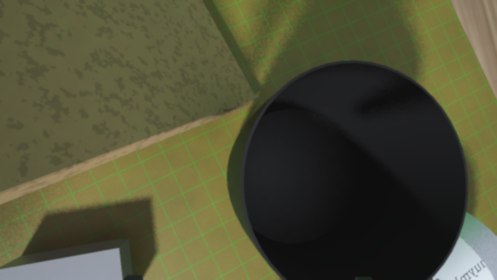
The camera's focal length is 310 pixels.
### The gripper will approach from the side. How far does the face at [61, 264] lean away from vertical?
90°

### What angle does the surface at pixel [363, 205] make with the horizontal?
84°

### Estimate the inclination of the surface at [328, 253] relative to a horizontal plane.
86°

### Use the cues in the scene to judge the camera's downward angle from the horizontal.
79°

